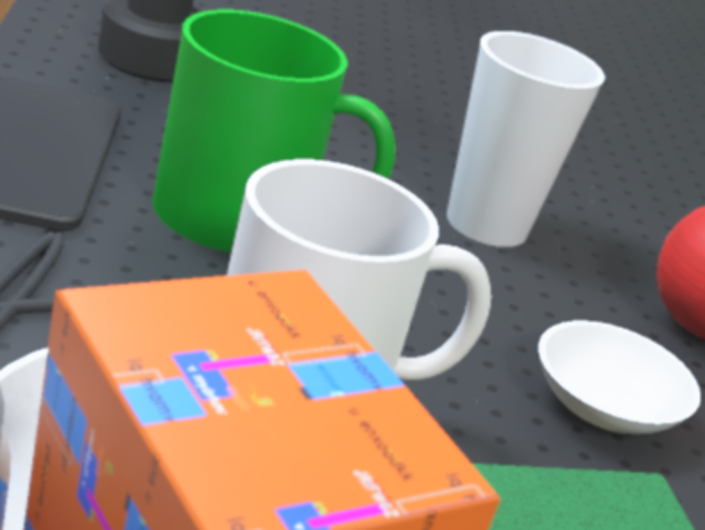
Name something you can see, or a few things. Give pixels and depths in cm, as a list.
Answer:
- mug (249, 117): 62.8 cm
- bowl (616, 378): 64.3 cm
- phone (40, 151): 69.3 cm

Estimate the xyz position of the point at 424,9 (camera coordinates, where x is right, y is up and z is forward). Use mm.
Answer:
(61, 213, 1082)

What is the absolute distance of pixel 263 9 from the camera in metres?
0.986

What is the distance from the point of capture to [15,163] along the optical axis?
2.213 feet

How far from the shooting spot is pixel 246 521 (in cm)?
23.8

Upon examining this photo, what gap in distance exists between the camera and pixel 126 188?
2.288ft

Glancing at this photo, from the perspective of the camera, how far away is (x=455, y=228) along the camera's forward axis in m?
0.752

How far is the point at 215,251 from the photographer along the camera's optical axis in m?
0.664

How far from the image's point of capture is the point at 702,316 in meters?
0.678

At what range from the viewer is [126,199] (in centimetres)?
68.7
